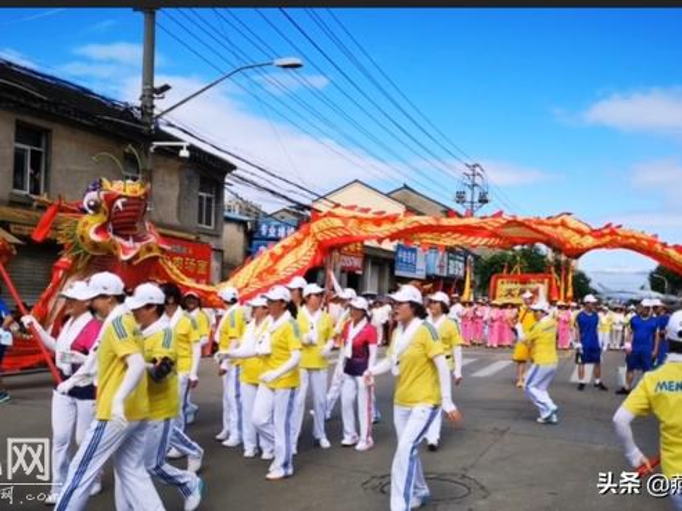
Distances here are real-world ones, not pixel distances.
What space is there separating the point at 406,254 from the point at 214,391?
21.7 m

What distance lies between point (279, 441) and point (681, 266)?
4493 mm

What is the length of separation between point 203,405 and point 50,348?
16.1 ft

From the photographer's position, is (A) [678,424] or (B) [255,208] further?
(B) [255,208]

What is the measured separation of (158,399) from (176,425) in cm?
176

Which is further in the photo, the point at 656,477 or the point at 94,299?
the point at 656,477

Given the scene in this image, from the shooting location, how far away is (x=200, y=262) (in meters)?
8.29

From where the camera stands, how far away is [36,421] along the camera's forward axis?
8087 mm

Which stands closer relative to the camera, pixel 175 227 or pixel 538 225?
pixel 175 227

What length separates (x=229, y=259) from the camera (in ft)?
77.2

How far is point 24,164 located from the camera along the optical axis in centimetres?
432

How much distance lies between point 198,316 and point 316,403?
63.2 inches

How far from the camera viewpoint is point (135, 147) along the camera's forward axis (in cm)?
539

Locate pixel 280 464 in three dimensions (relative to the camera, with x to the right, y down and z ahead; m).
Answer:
(-0.53, 1.84, 6.45)

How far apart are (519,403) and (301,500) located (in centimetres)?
620

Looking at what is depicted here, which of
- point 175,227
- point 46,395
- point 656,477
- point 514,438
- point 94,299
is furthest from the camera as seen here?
point 46,395

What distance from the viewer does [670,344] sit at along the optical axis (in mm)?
3950

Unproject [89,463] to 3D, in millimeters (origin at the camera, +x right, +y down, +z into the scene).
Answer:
(-1475, 1219, 4288)

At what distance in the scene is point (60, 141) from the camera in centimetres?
452

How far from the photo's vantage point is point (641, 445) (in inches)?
333

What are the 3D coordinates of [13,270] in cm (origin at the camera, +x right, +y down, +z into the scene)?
(-236, 11, 527)

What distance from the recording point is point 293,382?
6679 millimetres

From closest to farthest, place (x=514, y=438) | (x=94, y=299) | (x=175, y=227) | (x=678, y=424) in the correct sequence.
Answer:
(x=678, y=424)
(x=94, y=299)
(x=175, y=227)
(x=514, y=438)
